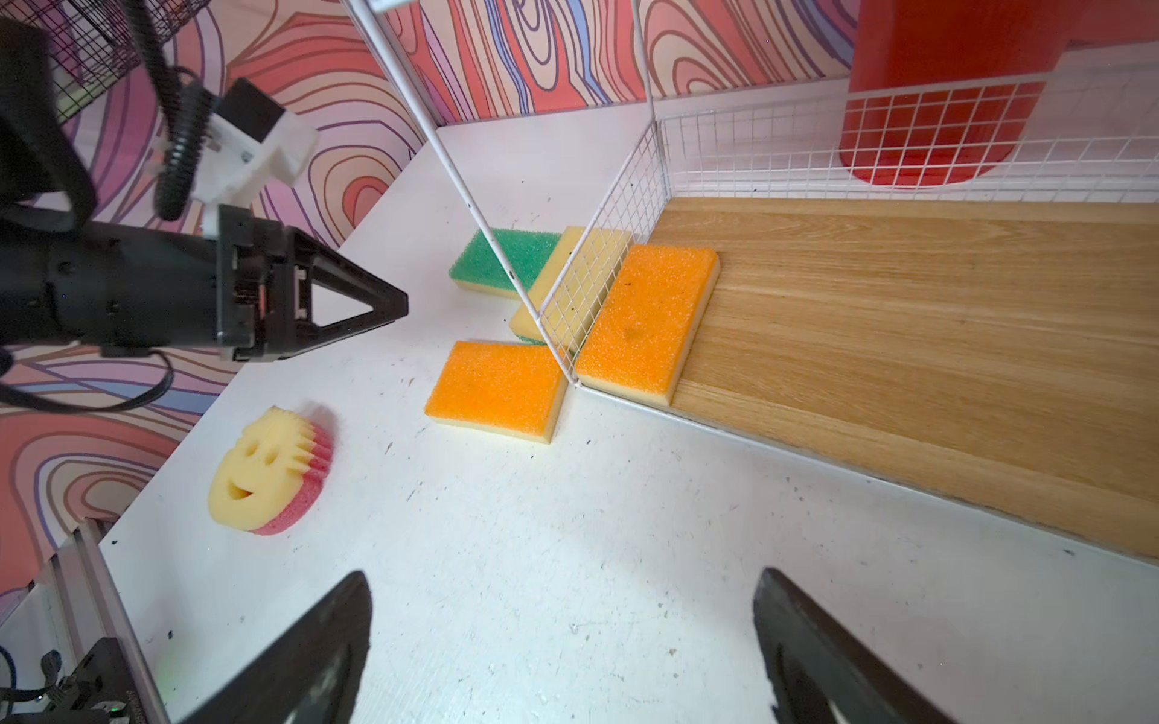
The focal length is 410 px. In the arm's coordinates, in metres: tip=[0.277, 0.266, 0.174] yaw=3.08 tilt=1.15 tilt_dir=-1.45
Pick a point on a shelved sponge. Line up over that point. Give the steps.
Shelved sponge: at (646, 320)
Spot straight below the gripper: (665, 644)
Error right in the picture ~ 0.022 m (measured parallel to the ground, though from here the point appears left of the landing spot)
Error up in the picture ~ 0.177 m
Picture right, in the arm's axes = (cos(yaw), sin(yaw)) = (cos(3.08), sin(3.08)) = (-0.998, 0.062)
Picture up, in the arm's axes = (-sin(yaw), cos(yaw)) = (-0.062, -0.998)
Move = error right * picture right + error up * picture up = 0.022 * (-0.998, 0.062) + 0.177 * (-0.062, -0.998) = (-0.033, -0.175) m
Goal = tip + move = (0.277, 0.266) + (-0.033, -0.175) = (0.244, 0.091) m
Distance to move = sqrt((-0.033)**2 + (-0.175)**2) = 0.178 m
Lined up already (within 0.02 m)? 0.178 >= 0.02, so no
